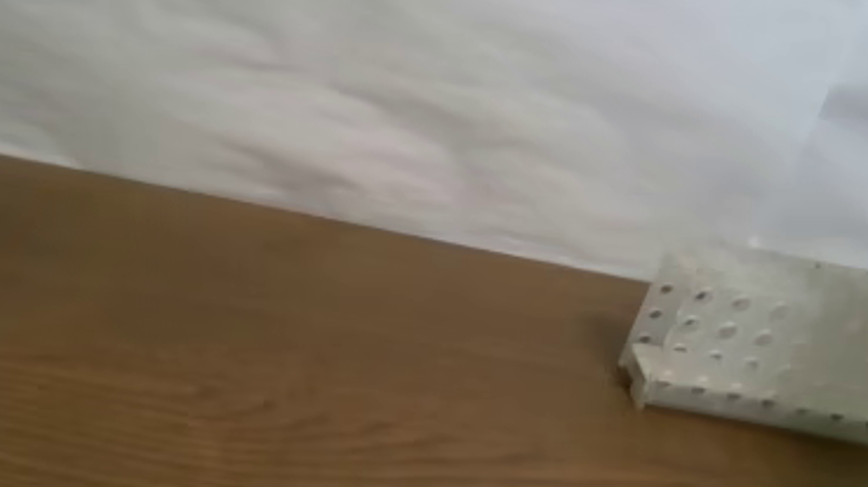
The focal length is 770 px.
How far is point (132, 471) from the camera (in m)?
0.358
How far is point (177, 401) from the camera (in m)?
0.408
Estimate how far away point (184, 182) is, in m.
0.634
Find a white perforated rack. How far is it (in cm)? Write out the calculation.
Position in the image: (822, 349)
Edge pixels: (795, 429), (825, 265)
Apparent size = sqrt((825 - 795)^2 + (429 - 265)^2) = 167 px
Real size ≈ 10.3 cm
Distance = focal length * real size / apparent size = 770 * 10.3 / 167 = 47.5 cm
